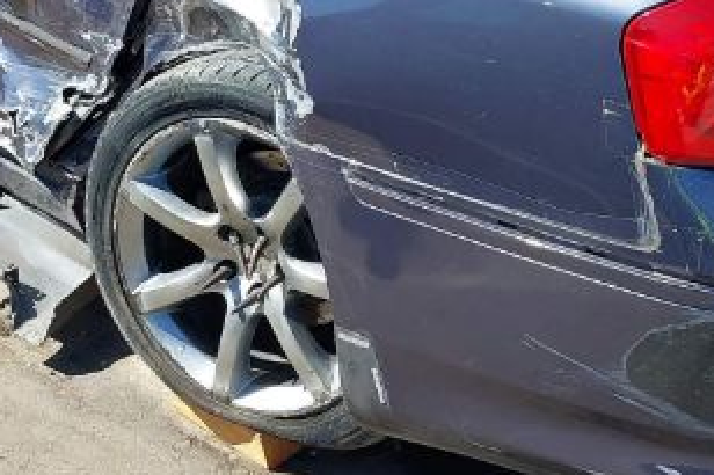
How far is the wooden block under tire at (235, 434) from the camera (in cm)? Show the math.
Edge pixels: (172, 409), (295, 456)
Real size: about 26.4 cm
Size in pixels = sqrt((295 - 172)^2 + (456 - 409)^2) = 132 px
Focal length: about 1600 px
Distance = focal length * real size / size in pixels = 1600 * 26.4 / 132 = 320.0 cm
